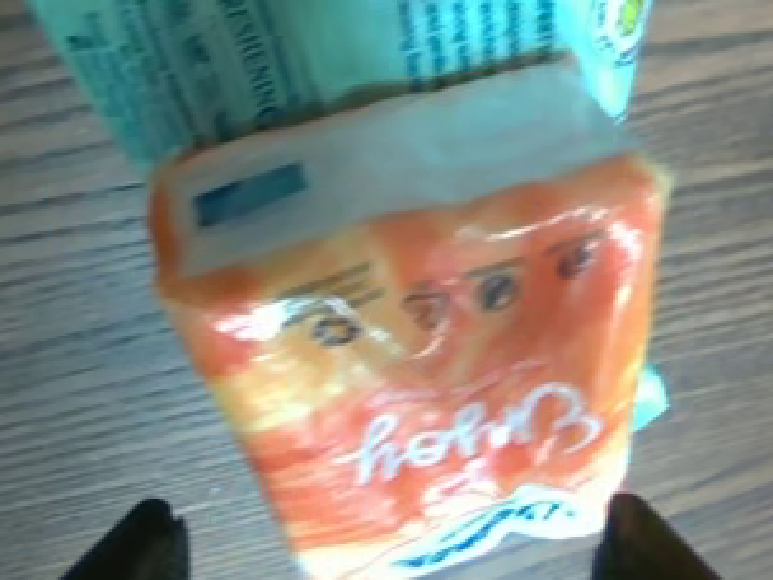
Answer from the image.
Does the packet at x=405, y=245 measure less than 0.03 metres from side to side?
(a) Yes
(b) No
b
